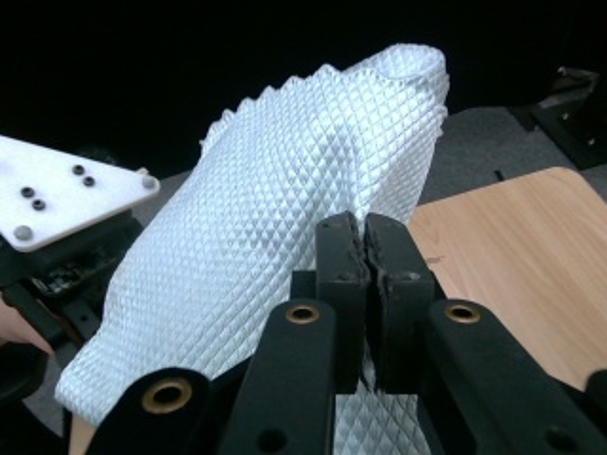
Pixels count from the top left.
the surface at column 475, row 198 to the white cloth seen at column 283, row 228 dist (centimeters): 41.3
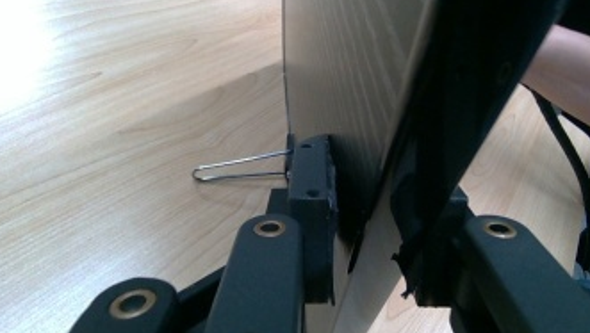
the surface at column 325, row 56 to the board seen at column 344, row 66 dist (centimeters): 5.0
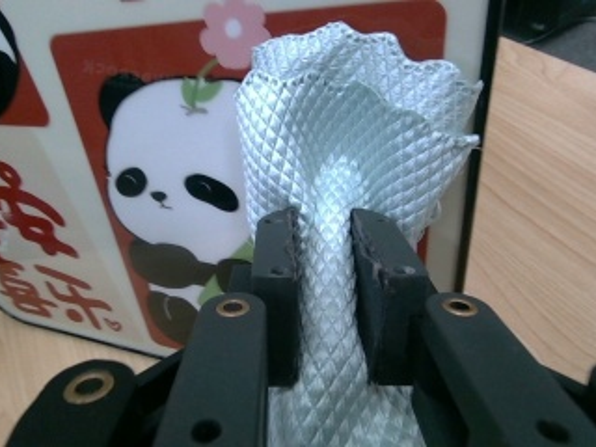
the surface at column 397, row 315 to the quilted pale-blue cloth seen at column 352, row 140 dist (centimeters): 4.4
